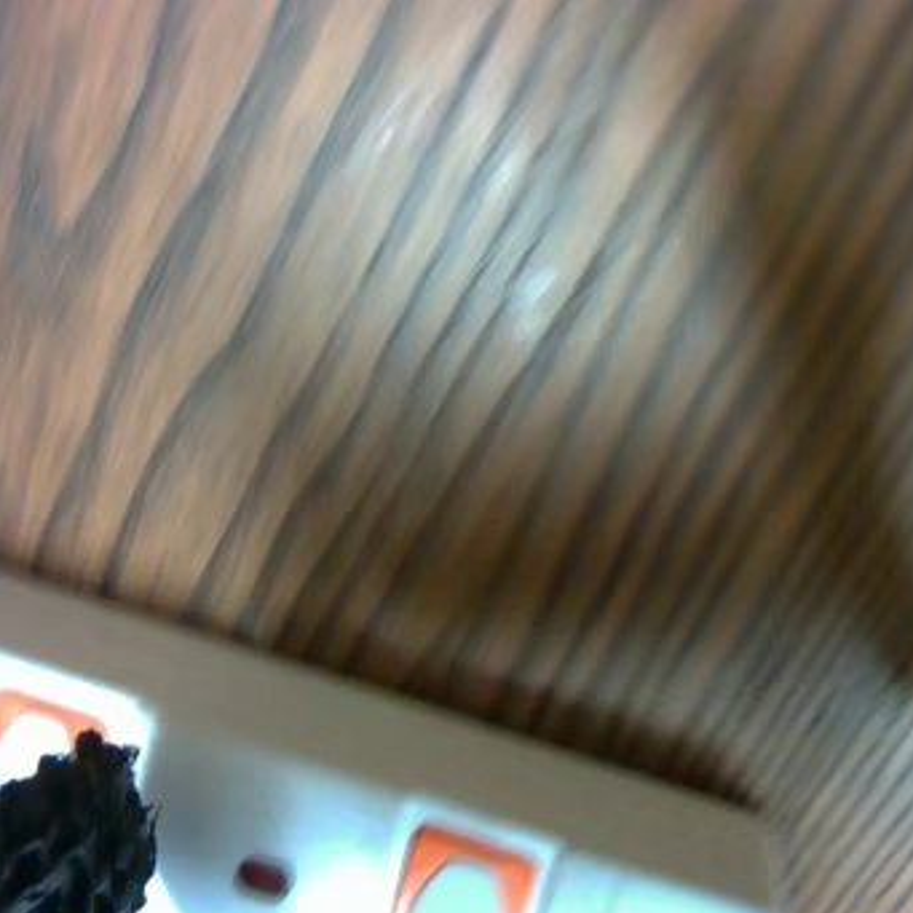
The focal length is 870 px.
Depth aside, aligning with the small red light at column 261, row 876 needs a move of 0.040 meters left and 0.017 meters down.
